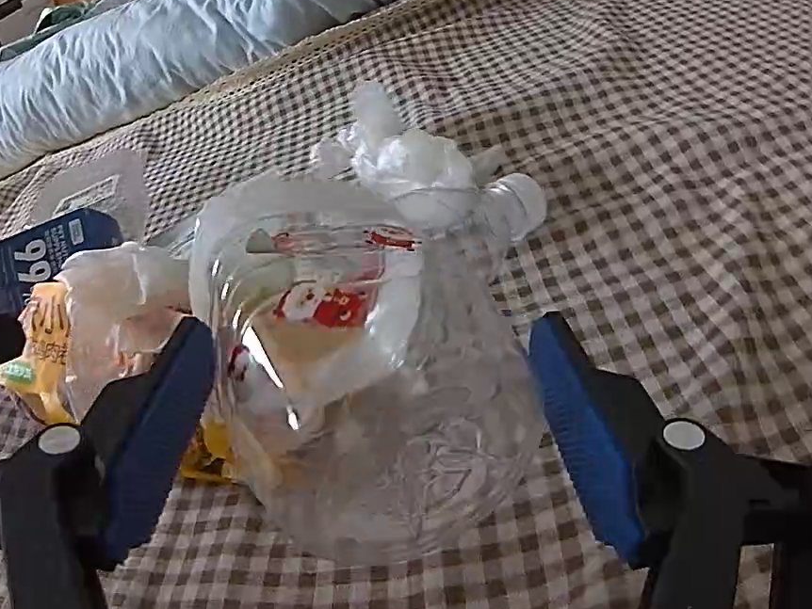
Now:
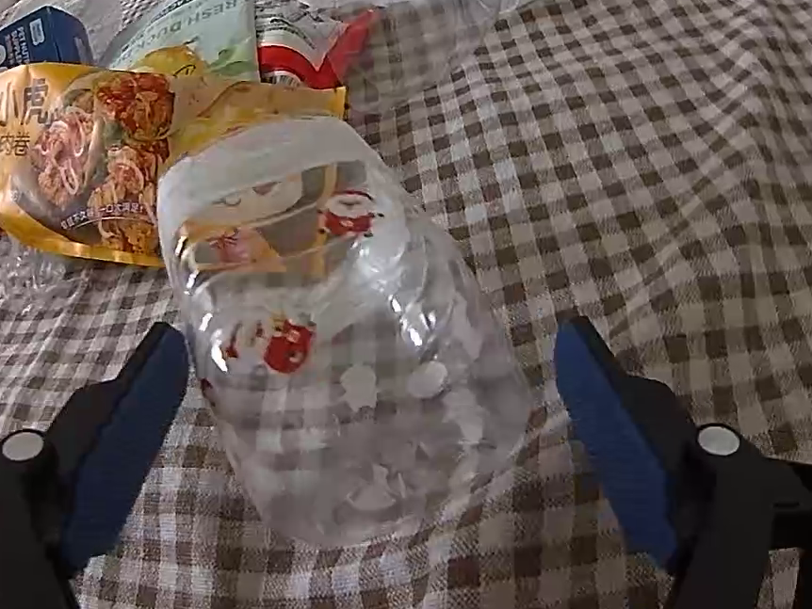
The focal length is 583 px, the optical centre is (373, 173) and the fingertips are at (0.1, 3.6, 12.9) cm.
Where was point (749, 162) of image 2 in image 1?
[724, 389]
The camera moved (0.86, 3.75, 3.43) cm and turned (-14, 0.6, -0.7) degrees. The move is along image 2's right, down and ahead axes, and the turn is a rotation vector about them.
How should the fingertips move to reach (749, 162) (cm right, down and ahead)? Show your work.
Match in image 1: (724, 389)
Lens distortion: too large to triangulate
Depth ≈ 14.5 cm
Right of the camera ≈ 11.0 cm
Down from the camera ≈ -0.3 cm
Offset = (right, down, depth) - fingertips = (11.0, -0.3, 14.5) - (0.1, 3.6, 12.9) = (10.9, -3.9, 1.6) cm
Is that point where the fingertips would close? no
